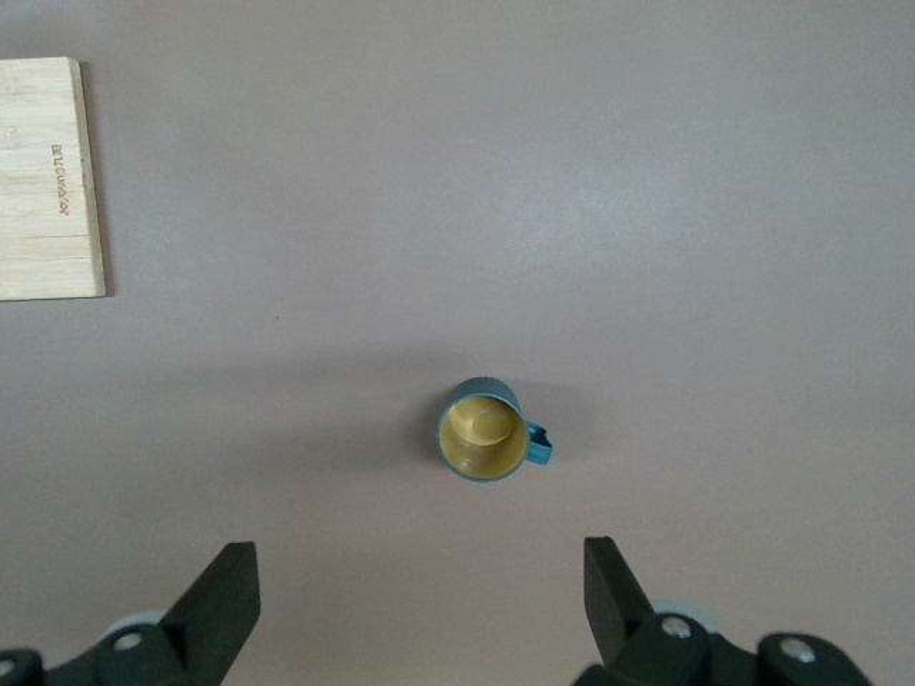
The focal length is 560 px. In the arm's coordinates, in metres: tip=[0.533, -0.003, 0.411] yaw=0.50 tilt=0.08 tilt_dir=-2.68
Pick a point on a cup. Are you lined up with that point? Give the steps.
Cup: at (483, 436)
Spot straight below the gripper: (478, 356)
Error right in the image: about 0.006 m
Error up in the image: about -0.085 m
Image right, in the arm's axes = (cos(yaw), sin(yaw)) = (cos(0.50), sin(0.50)) = (0.878, 0.479)
Image up, in the arm's axes = (-sin(yaw), cos(yaw)) = (-0.479, 0.878)
Move = error right * image right + error up * image up = 0.006 * (0.878, 0.479) + (-0.085) * (-0.479, 0.878) = (0.046, -0.072) m
Goal = tip + move = (0.533, -0.003) + (0.046, -0.072) = (0.579, -0.075) m
Length of the move = sqrt(0.046^2 + (-0.072)^2) = 0.085 m
Lined up (within 0.02 m)? 0.085 >= 0.02, so no
